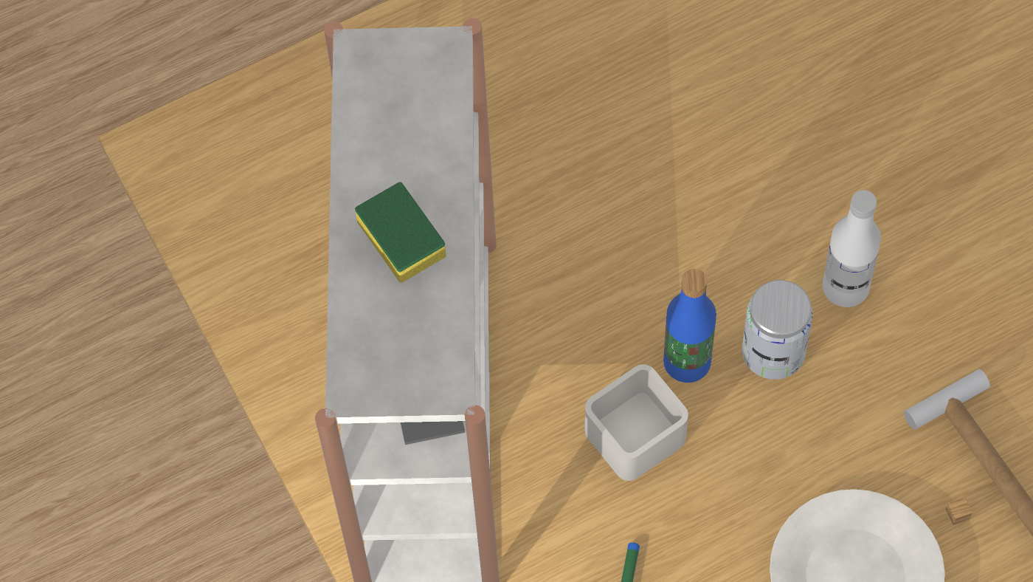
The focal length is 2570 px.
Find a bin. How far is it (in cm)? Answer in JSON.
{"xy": [636, 422], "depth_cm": 318.9}
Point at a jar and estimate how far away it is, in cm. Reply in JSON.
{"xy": [777, 329], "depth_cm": 309.5}
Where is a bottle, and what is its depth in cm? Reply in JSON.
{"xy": [690, 330], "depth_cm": 308.2}
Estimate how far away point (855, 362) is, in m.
3.221
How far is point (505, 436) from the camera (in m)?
3.188
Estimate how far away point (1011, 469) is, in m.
3.153
